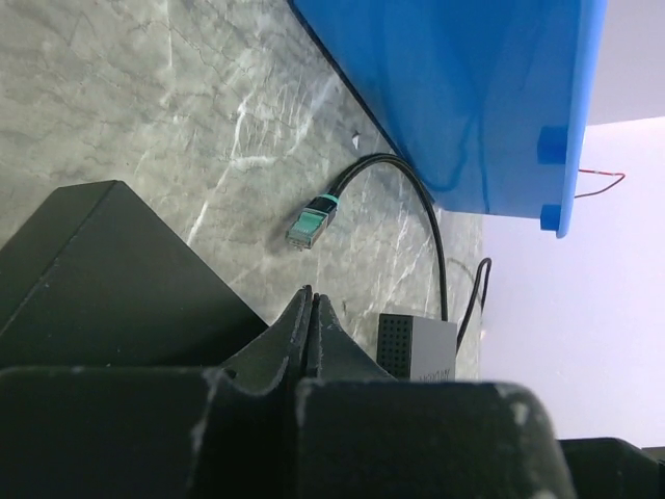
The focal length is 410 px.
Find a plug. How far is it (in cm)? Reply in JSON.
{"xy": [317, 215], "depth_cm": 18.4}
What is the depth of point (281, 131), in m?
0.19
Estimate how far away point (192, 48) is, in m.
0.14
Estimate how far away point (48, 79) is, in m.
0.10
